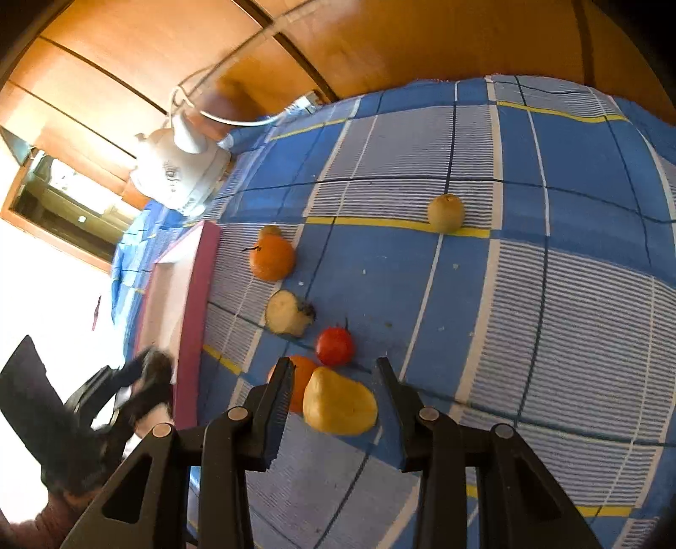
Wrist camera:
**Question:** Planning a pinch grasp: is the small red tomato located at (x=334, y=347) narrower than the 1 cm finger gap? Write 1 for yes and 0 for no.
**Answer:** 0

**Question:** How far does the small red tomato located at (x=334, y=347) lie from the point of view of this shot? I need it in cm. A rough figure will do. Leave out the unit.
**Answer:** 16

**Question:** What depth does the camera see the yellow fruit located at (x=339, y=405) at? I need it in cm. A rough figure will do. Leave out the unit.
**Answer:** 13

